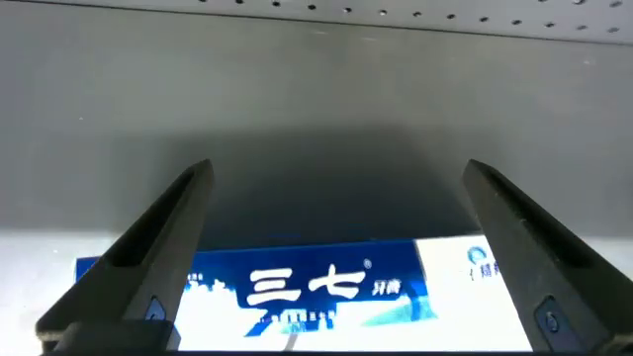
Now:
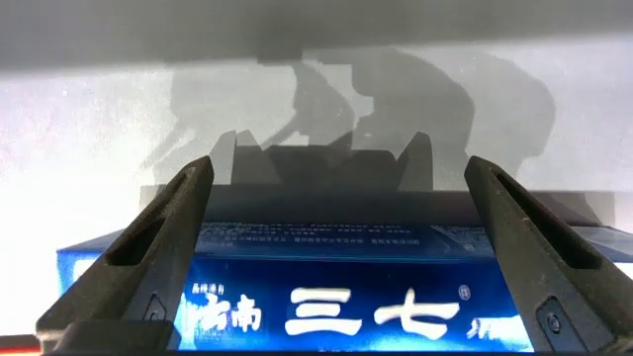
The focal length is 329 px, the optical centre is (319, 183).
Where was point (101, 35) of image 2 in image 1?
[92, 207]
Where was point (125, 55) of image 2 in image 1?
[108, 225]
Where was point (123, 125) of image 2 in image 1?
hidden
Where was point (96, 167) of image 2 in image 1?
hidden
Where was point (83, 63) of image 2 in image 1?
[72, 228]
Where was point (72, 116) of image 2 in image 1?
[53, 271]
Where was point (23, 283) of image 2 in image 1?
out of view
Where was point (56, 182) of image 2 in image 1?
[25, 330]
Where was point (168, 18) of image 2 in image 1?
[149, 199]
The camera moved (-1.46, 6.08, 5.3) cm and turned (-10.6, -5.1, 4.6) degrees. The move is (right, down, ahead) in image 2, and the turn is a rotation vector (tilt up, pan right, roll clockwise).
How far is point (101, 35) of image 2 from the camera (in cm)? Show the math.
Same point in image 1: (92, 207)
Lens distortion: small
With the camera's turn undone = (92, 207) rotated by (10.6, 5.1, -4.6) degrees = (133, 162)
Disparity in y = 162 - 35 = 127 px
Pixels from centre = 162 - 183 = -21 px
Depth = (focal length * move down - pixels from centre * move ahead) / disparity = (329 * 6.08 - (-21) * 5.3) / 127 = (2000.32 - (-111.3)) / 127 = 2111.62 / 127 = 16.6 cm
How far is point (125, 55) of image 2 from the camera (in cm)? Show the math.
Same point in image 1: (108, 225)
Lens distortion: small
With the camera's turn undone = (108, 225) rotated by (10.6, 5.1, -4.6) degrees = (150, 178)
Disparity in y = 178 - 55 = 123 px
Pixels from centre = 178 - 183 = -5 px
Depth = (focal length * move down - pixels from centre * move ahead) / disparity = (329 * 6.08 - (-5) * 5.3) / 123 = (2000.32 - (-26.5)) / 123 = 2026.82 / 123 = 16.5 cm
